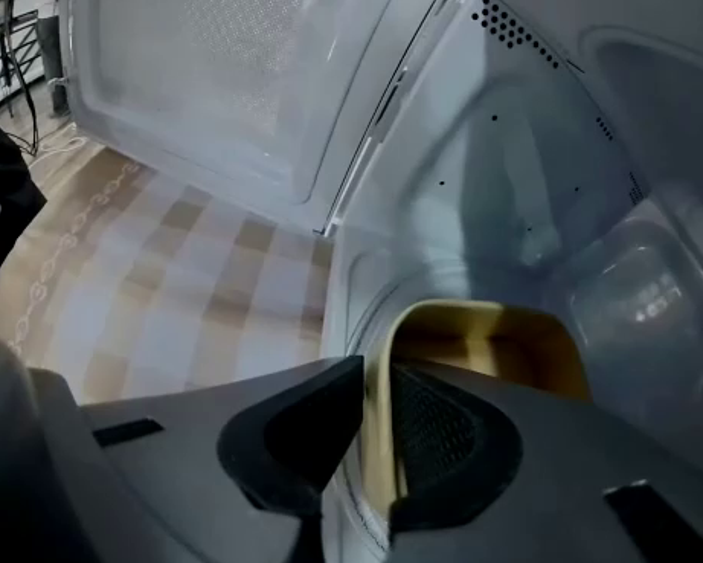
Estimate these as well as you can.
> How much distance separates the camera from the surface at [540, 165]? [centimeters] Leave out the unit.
13.2
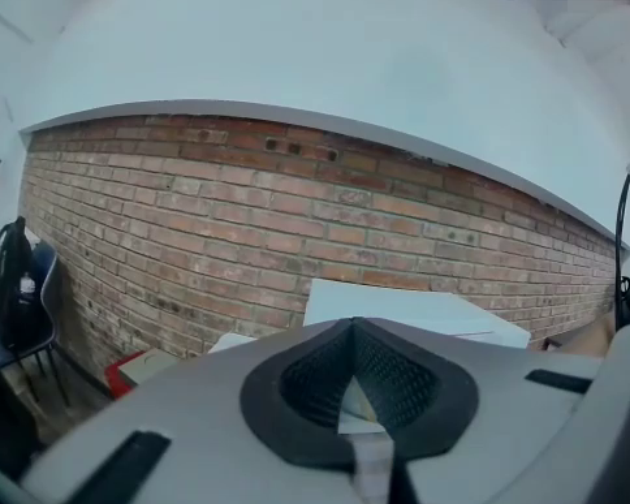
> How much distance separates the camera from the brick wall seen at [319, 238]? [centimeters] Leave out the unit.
59.1
